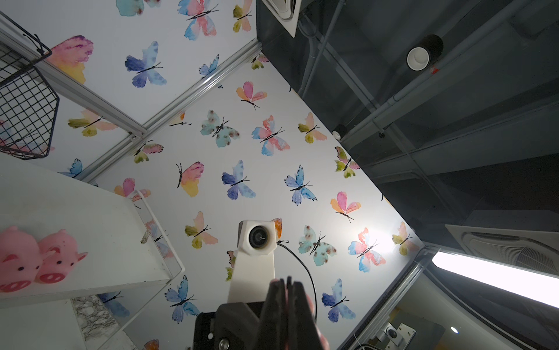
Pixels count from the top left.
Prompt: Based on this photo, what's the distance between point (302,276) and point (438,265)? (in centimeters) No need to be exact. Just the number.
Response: 45

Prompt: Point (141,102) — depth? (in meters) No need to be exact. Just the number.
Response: 0.61

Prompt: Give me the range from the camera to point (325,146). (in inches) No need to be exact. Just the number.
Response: 30

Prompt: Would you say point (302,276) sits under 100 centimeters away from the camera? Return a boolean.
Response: True

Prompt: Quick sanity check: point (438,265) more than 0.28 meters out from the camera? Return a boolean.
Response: True

